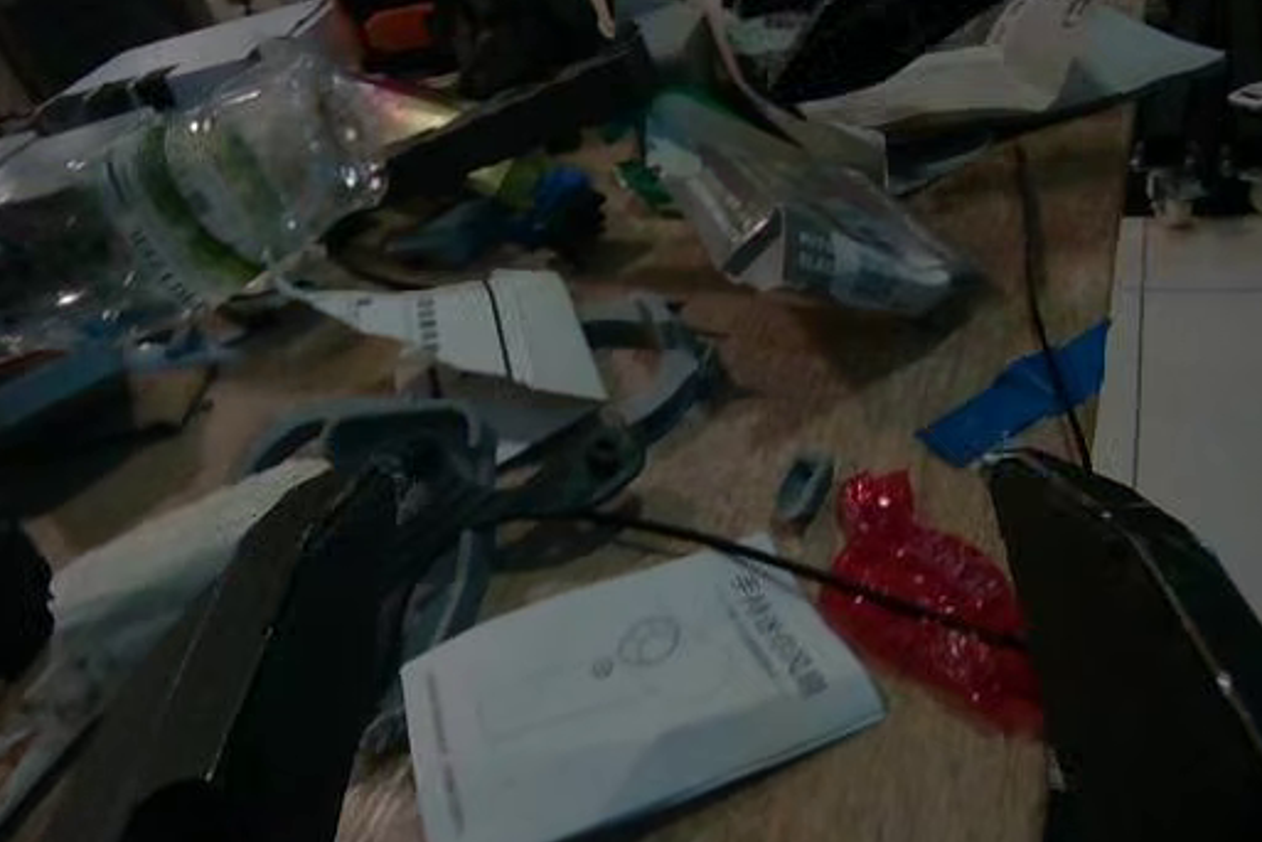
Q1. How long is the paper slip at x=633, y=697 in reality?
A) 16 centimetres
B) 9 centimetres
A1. B) 9 centimetres

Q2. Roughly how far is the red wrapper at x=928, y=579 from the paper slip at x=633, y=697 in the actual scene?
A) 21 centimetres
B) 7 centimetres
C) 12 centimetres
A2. B) 7 centimetres

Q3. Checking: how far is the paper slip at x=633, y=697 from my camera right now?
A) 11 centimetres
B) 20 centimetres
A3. B) 20 centimetres

